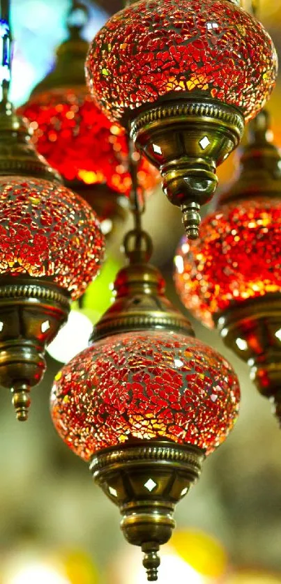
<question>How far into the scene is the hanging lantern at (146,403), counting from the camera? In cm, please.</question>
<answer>Roughly 162 centimeters.</answer>
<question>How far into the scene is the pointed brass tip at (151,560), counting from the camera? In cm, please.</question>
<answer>Roughly 167 centimeters.</answer>
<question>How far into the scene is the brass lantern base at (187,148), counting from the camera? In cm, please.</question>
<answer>Roughly 154 centimeters.</answer>
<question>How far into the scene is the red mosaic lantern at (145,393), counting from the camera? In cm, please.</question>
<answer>Roughly 163 centimeters.</answer>
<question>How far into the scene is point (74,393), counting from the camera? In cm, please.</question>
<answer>Roughly 167 centimeters.</answer>
